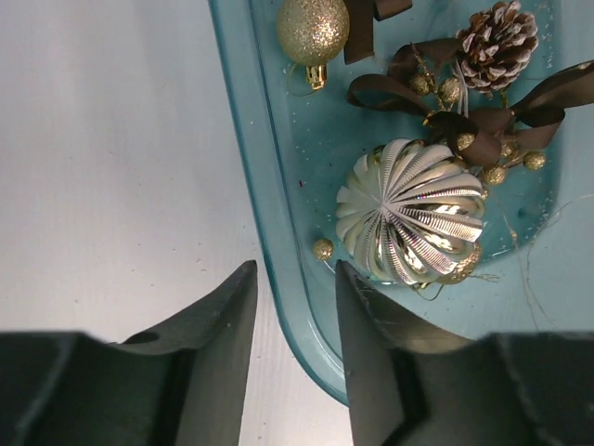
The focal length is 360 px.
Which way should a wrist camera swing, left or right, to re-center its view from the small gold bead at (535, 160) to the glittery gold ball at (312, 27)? left
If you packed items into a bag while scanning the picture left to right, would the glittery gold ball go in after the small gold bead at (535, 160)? no
